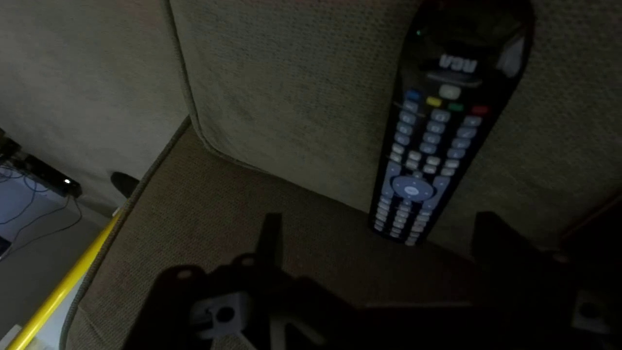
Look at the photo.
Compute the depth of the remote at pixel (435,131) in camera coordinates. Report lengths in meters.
0.172 meters

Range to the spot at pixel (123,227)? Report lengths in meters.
0.385 meters

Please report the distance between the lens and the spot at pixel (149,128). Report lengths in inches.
53.7 inches

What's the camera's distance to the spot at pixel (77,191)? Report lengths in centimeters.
258.4 centimeters

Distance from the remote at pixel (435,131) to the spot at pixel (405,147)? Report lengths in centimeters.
2.2 centimeters

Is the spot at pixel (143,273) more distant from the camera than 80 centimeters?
no

